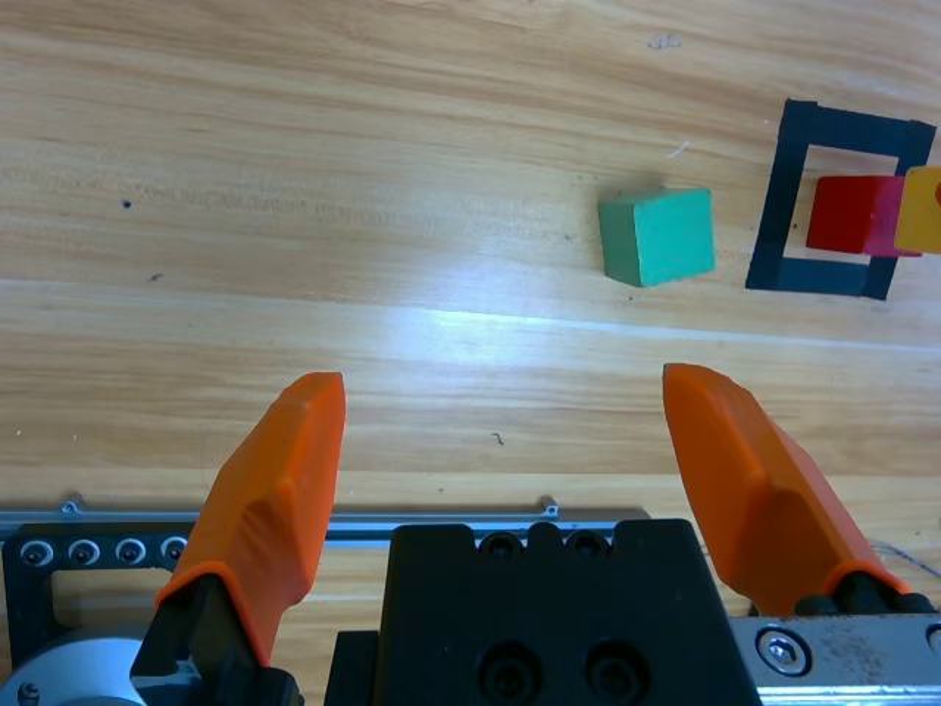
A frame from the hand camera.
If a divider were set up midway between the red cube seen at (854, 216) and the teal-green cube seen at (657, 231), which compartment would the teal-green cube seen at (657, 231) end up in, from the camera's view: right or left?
left

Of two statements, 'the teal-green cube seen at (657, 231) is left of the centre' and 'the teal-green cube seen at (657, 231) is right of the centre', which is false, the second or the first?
the first

